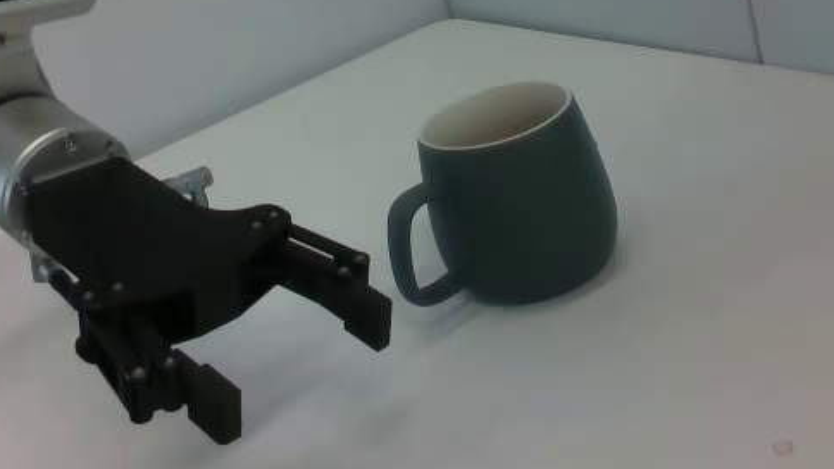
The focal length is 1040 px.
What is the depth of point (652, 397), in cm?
41.9
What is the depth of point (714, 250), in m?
0.502
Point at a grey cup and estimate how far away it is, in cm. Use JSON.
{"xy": [517, 192], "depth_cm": 48.1}
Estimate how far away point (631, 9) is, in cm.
78.4
